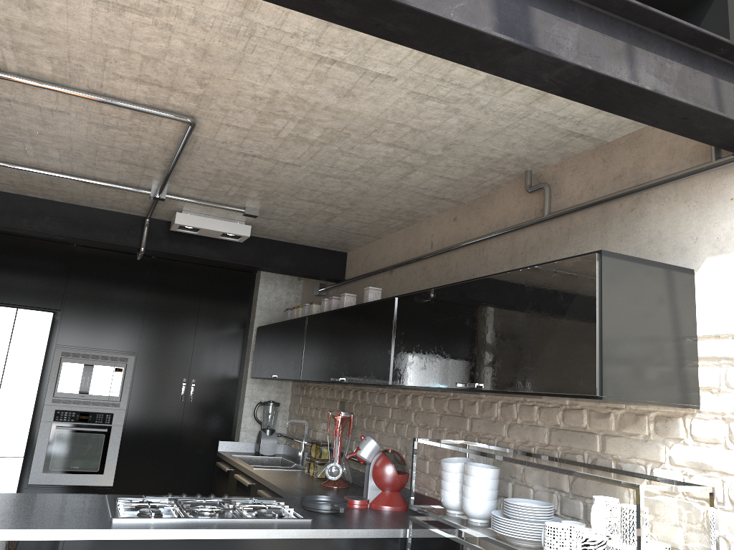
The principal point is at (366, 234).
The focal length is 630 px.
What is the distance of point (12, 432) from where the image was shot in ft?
15.2

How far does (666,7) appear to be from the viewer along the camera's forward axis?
2041mm

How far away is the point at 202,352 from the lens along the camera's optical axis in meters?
5.29

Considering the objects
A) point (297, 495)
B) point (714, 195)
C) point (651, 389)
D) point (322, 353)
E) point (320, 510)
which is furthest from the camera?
point (322, 353)

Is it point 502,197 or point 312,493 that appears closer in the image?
point 502,197

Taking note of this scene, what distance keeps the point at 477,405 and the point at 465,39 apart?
76.5 inches

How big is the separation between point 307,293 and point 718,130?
4.06 meters

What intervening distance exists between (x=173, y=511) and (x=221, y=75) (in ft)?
5.83

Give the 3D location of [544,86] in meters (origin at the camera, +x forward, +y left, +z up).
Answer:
(1.59, -0.44, 0.37)

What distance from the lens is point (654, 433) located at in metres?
2.01

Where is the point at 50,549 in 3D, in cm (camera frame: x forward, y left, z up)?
(460, 229, -229)

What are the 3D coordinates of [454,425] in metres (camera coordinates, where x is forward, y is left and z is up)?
(3.04, -0.42, -0.92)

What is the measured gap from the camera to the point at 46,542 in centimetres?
460

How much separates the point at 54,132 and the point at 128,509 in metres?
1.65

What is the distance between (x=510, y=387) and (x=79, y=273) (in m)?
4.03

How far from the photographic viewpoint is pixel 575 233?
8.20 ft

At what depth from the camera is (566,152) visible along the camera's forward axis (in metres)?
2.55

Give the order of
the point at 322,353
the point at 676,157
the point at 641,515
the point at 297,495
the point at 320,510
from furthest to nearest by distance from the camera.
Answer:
the point at 322,353 → the point at 297,495 → the point at 320,510 → the point at 676,157 → the point at 641,515

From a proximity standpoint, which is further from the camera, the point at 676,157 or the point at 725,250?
the point at 676,157

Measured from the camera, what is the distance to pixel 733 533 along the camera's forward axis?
172 centimetres

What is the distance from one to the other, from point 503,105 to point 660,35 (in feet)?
1.91

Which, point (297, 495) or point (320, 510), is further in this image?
point (297, 495)

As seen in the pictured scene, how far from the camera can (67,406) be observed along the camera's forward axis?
4.82 m
